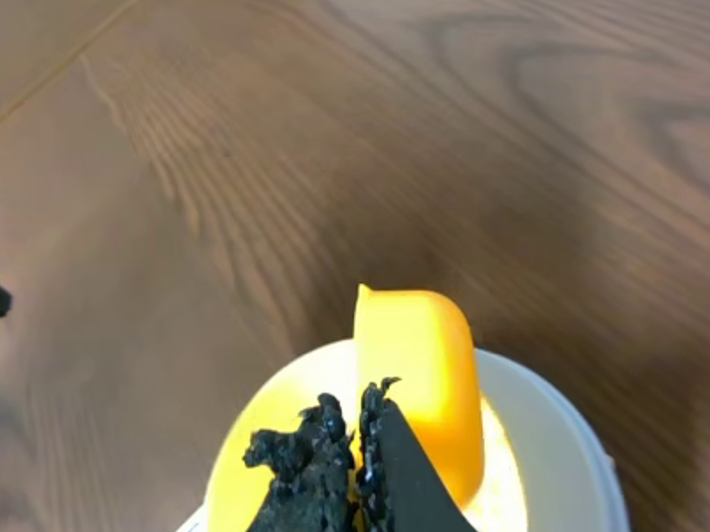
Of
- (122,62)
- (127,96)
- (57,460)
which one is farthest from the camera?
(122,62)

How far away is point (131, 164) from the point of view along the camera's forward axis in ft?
1.808

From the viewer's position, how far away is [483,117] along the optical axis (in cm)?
38.0

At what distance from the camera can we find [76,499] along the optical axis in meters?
0.358

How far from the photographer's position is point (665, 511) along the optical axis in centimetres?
22.8

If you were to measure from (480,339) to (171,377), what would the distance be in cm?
20.5

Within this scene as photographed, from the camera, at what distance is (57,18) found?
751 millimetres

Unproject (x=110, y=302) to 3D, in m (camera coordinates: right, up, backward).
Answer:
(-0.195, -0.029, -0.449)

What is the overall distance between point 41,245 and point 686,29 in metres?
0.557

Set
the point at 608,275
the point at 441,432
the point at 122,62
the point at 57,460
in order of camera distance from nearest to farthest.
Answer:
the point at 441,432 < the point at 608,275 < the point at 57,460 < the point at 122,62

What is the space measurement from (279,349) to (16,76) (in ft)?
2.186

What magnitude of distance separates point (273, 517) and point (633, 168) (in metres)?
0.305

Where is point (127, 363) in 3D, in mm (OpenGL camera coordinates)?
(-162, -69, -404)

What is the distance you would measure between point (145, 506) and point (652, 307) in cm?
29.5

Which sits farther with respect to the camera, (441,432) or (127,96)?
(127,96)

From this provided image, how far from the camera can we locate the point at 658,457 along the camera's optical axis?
239mm

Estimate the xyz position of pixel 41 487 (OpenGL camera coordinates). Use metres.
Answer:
(-0.209, -0.147, -0.377)

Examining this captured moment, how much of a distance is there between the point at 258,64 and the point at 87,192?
0.213 metres

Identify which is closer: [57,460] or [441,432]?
[441,432]

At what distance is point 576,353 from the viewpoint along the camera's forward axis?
274 millimetres

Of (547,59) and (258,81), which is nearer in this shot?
(547,59)

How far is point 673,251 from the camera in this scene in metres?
0.280

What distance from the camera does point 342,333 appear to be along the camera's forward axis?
337mm
